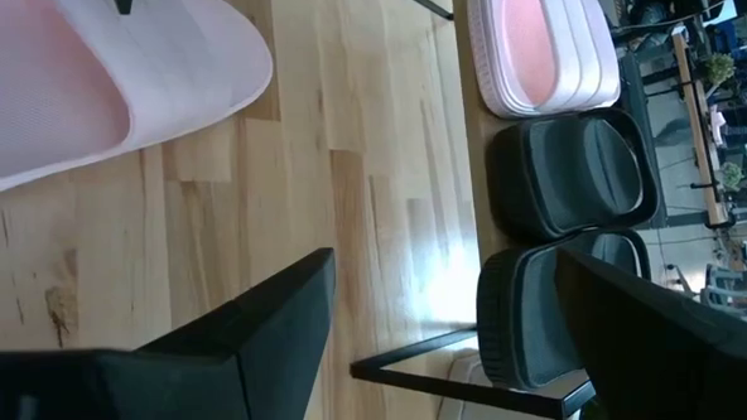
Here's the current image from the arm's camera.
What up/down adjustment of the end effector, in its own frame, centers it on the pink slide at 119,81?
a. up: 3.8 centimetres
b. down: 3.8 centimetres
a.

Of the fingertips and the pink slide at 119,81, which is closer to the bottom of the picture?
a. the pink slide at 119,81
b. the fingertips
b.

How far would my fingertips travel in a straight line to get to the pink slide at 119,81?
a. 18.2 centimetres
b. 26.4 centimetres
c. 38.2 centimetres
a.

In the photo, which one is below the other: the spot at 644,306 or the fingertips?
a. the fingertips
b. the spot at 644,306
b.

